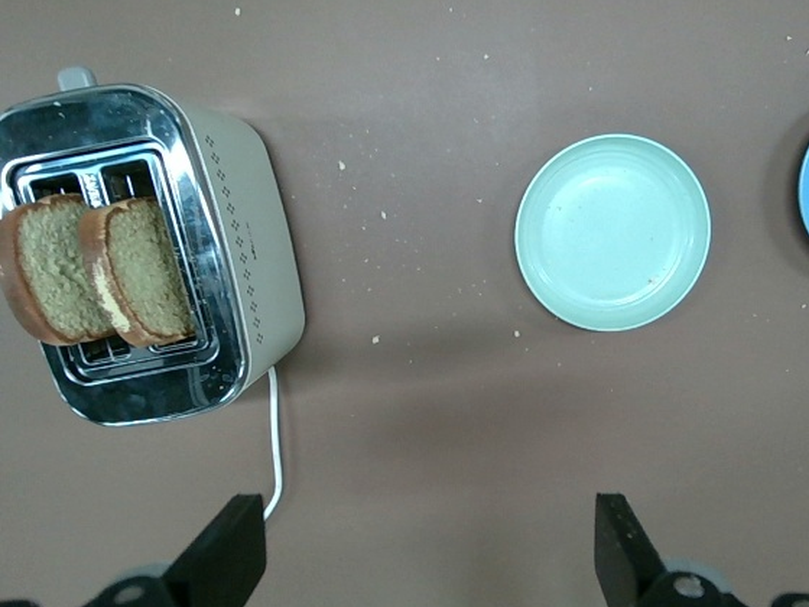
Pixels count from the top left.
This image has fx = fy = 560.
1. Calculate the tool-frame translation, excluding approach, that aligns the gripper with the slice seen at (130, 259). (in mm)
left: 221 mm, up: 66 mm
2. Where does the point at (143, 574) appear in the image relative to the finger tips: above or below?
below
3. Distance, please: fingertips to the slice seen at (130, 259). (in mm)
roughly 322 mm
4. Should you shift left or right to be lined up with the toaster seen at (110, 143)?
left
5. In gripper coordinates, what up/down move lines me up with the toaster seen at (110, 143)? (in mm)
up: 147 mm
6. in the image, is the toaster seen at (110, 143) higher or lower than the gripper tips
higher
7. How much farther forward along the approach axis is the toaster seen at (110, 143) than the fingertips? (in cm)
roughly 23.8 cm
